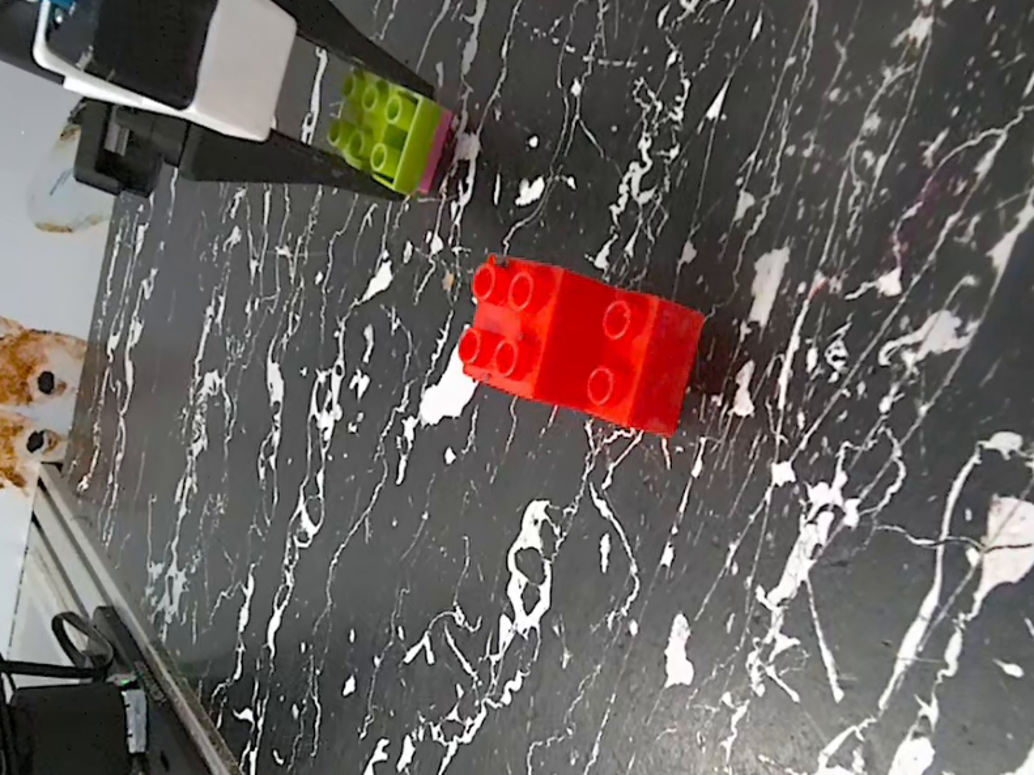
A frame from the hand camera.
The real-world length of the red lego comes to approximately 5.9 cm.
